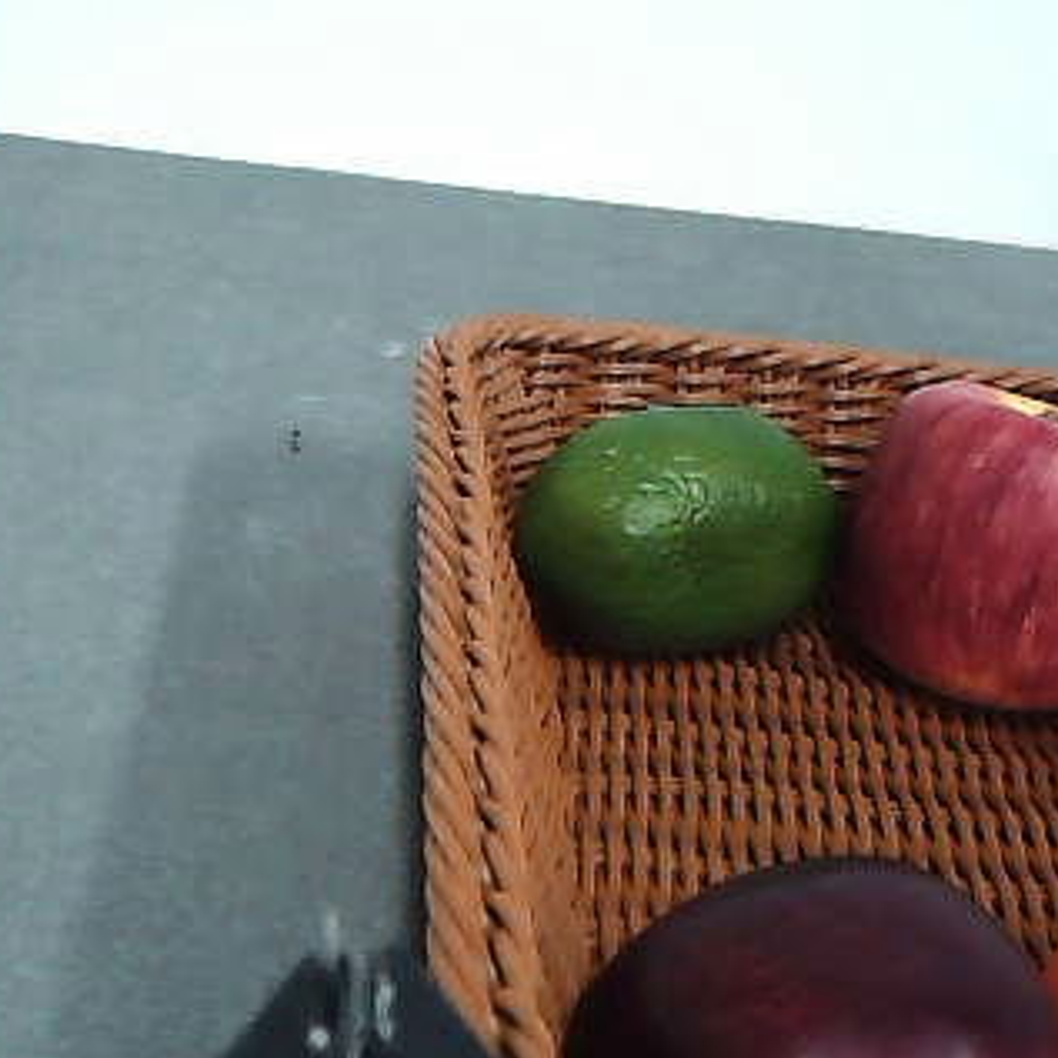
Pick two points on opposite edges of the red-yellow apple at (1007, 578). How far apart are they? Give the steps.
Actual span ≈ 6.8 cm
Endpoints: (979, 703), (1047, 403)
Span in the image = √((1047 - 979)² + (703 - 403)²) = 308 px
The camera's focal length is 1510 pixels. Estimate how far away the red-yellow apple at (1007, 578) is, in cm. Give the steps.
Depth = focal length × actual span / span in the image = 1510 × 6.8 / 308 = 33.3 cm
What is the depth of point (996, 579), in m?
0.327
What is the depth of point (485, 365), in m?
0.387
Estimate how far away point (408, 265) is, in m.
0.618
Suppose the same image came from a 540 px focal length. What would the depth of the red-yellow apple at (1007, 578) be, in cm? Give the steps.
Depth = focal length × actual span / span in the image = 540 × 6.8 / 308 = 11.9 cm
